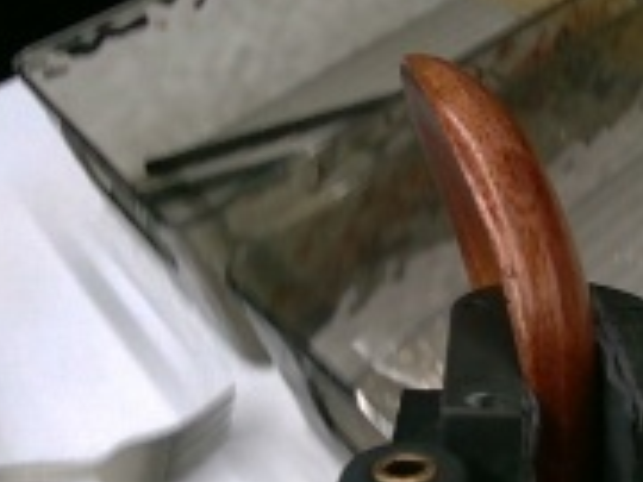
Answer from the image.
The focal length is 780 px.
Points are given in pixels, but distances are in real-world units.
Distance (the spot at 559,66, the spot at 398,176): 0.074 metres.
Distance (the spoon at 519,219, the spot at 187,91): 0.333 metres.
Distance (the spot at 244,394, the spot at 376,130): 0.108 metres.
Distance (the spot at 151,30, the spot at 166,444): 0.194 metres.
closer: the spot at 166,444 or the spoon at 519,219: The spoon at 519,219.
larger camera distance the spot at 398,176 or the spot at 187,91: The spot at 187,91.
the spot at 151,30 distance to camera: 0.378 metres.
the spot at 559,66 camera distance: 0.269 metres.
